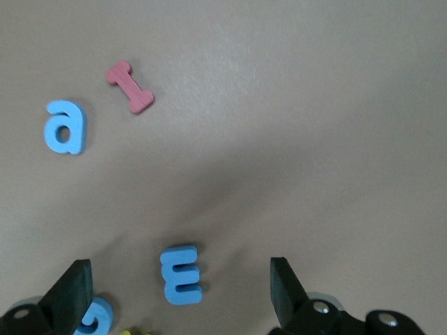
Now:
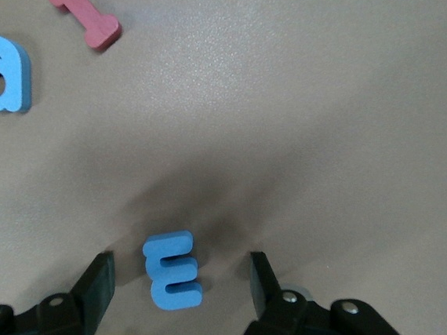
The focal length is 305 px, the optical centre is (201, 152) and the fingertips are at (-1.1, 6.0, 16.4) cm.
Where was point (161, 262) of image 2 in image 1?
[173, 268]
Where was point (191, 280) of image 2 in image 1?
[195, 283]
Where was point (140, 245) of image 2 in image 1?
[158, 255]
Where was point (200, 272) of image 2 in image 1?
[201, 277]
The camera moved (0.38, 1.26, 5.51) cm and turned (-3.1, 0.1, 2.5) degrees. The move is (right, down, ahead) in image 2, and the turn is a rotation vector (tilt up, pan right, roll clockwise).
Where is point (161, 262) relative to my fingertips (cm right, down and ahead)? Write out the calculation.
Match in image 1: (173, 268)
Lens distortion: small
Without the rotation = (173, 268) rotated by (3.1, -0.1, -2.5) degrees = (178, 251)
Shift in x = 178 - 161 = 17 px
Pixels from centre = 178 - 201 = -23 px
Depth = (focal length * move right - pixels from centre * move ahead) / shift = (305 * 0.38 - (-23) * 5.51) / 17 = (115.9 - (-126.73)) / 17 = 242.63 / 17 = 14.3 cm
Right of the camera = (x - centre x) * depth / focal length = (161 - 201) * 14.3 / 305 = -1.9 cm
Down from the camera = (y - centre y) * depth / focal length = (262 - 152) * 14.3 / 305 = 5.2 cm
From the fingertips = (right, down, depth) - fingertips = (-1.9, 5.2, 14.3) - (-1.1, 6.0, 16.4) = (-0.8, -0.8, -2.1) cm
Between the fingers? maybe
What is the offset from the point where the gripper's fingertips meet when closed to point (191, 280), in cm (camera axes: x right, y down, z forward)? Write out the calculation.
Match in image 1: (195, 283)
Lens distortion: small
Without the rotation = (195, 283) rotated by (3.1, -0.1, -2.5) degrees = (200, 264)
Shift in y = 264 - 280 = -16 px
Pixels from centre = 264 - 152 = 112 px
Depth = (focal length * move down - pixels from centre * move ahead) / shift = (305 * 1.26 - 112 * 5.51) / (-16) = (384.3 - 617.12) / (-16) = -232.82 / (-16) = 14.6 cm
Right of the camera = (x - centre x) * depth / focal length = (191 - 201) * 14.6 / 305 = -0.5 cm
Down from the camera = (y - centre y) * depth / focal length = (280 - 152) * 14.6 / 305 = 6.1 cm
From the fingertips = (right, down, depth) - fingertips = (-0.5, 6.1, 14.6) - (-1.1, 6.0, 16.4) = (0.6, 0.1, -1.8) cm
Between the fingers? yes
